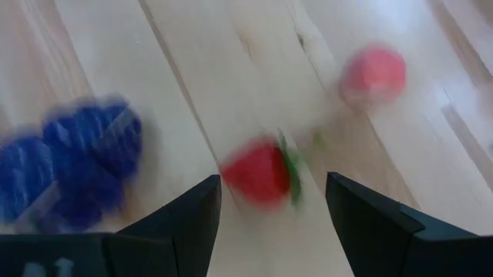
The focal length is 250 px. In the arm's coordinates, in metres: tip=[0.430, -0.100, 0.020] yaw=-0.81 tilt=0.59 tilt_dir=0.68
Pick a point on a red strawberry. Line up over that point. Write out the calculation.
Red strawberry: pixel (260, 174)
Going straight down, the gripper lands at: (269, 185)
Error right in the picture ≈ -0.004 m
Error up in the picture ≈ 0.005 m
Picture right, in the arm's axes = (cos(yaw), sin(yaw)) = (cos(-0.81), sin(-0.81)) = (0.689, -0.724)
Picture up, in the arm's axes = (-sin(yaw), cos(yaw)) = (0.724, 0.689)
Move = error right × picture right + error up × picture up = -0.004 × (0.689, -0.724) + 0.005 × (0.724, 0.689) = (0.001, 0.006) m
New position = tip + move = (0.430, -0.100) + (0.001, 0.006) = (0.431, -0.094) m
Length of the move = √(0.001² + 0.006²) = 0.006 m
Lined up before the move (within 0.02 m)? 0.006 < 0.02, so yes
